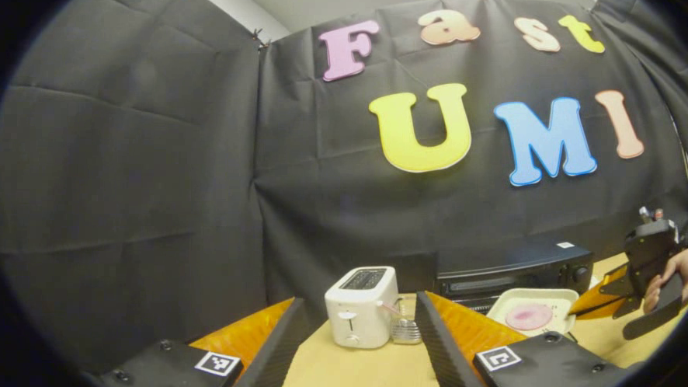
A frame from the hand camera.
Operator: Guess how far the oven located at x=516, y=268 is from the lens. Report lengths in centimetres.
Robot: 36.2 cm
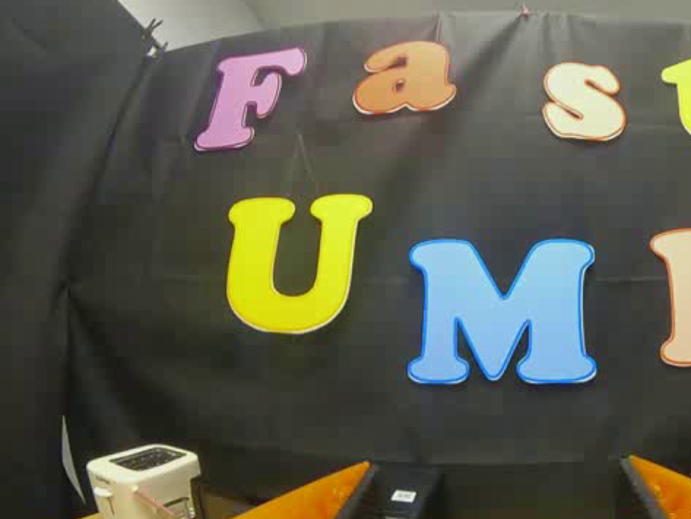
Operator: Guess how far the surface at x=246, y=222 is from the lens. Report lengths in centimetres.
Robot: 99.4 cm
